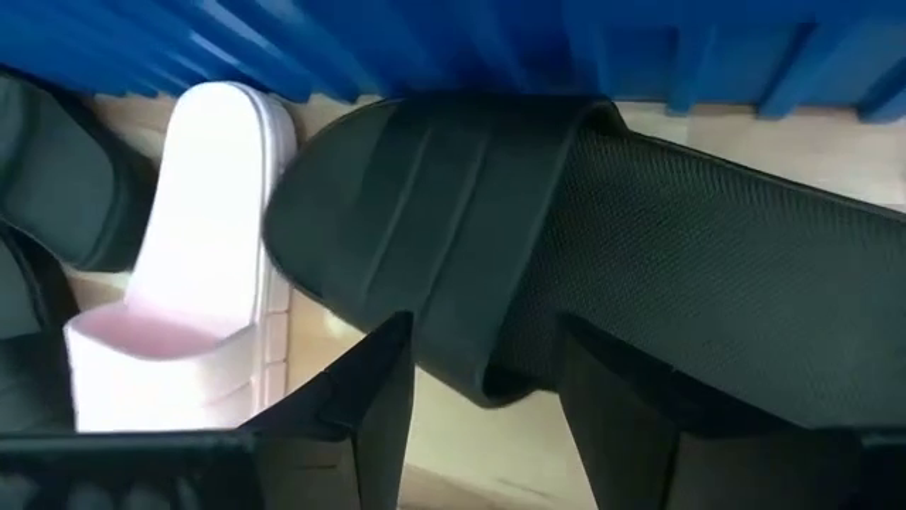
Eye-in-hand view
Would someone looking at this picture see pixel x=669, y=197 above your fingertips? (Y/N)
Y
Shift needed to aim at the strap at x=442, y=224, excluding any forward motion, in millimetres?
left by 13 mm, up by 10 mm
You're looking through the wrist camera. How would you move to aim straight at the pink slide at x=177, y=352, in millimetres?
left by 132 mm, down by 57 mm
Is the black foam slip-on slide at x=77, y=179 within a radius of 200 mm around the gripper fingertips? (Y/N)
N
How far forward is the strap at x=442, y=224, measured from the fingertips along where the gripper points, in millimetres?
51 mm
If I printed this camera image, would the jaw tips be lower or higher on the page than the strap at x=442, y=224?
lower
